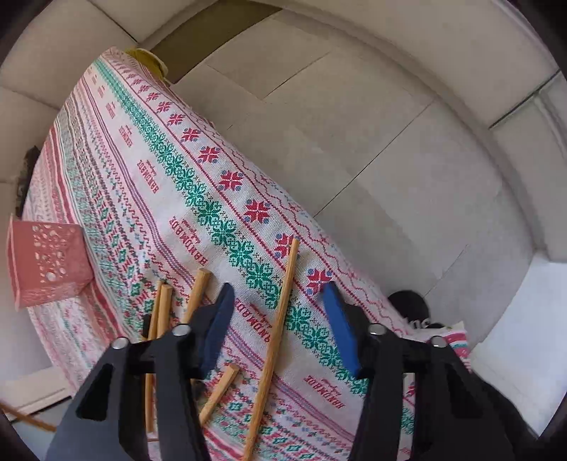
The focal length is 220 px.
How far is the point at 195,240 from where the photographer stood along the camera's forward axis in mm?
150

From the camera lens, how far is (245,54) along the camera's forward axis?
0.487 m

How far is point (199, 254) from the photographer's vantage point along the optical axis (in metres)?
0.149

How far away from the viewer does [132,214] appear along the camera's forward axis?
0.168 meters

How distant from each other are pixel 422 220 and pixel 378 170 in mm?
148

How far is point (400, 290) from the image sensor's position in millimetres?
407

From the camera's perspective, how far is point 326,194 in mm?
445

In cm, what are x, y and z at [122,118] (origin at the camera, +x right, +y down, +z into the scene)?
(-18.5, -13.7, 18.1)

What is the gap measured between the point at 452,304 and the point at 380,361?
0.517m

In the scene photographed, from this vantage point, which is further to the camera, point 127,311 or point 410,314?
point 410,314

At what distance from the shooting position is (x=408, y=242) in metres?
0.410

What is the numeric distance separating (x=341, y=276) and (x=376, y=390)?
94 mm

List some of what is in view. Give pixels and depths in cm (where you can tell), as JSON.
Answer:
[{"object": "pink basket", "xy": [46, 262]}, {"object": "single chopstick", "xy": [275, 351], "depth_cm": 13.5}]

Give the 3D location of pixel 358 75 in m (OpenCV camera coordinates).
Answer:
(0.202, -0.409, 0.426)

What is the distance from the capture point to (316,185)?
44.9 cm

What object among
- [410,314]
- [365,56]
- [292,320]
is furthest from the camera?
[365,56]

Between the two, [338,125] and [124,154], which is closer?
[124,154]

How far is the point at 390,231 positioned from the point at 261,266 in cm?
37.1
